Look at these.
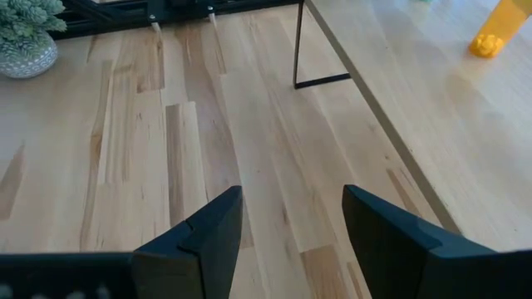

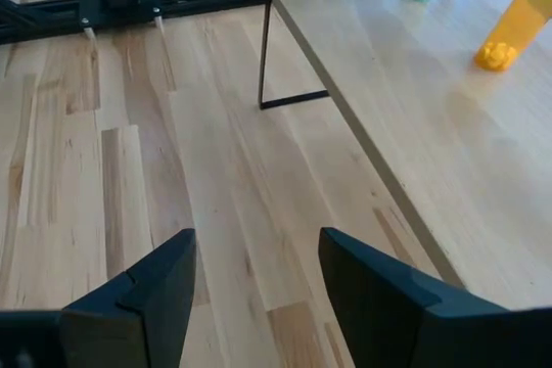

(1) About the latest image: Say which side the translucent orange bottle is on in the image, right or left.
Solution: right
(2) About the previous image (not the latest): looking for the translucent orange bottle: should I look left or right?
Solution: right
